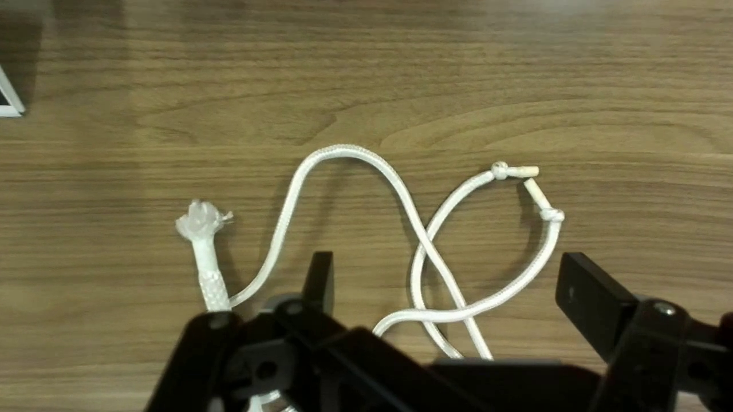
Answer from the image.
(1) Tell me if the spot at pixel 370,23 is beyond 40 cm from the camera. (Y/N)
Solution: N
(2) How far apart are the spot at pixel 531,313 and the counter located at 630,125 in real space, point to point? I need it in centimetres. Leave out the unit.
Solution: 13
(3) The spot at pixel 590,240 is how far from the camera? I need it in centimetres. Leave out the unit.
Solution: 27
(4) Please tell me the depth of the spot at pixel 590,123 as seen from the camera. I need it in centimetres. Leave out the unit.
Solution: 25
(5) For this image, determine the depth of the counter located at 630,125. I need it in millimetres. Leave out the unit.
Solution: 251
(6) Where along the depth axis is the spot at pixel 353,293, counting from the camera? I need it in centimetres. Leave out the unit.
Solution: 28
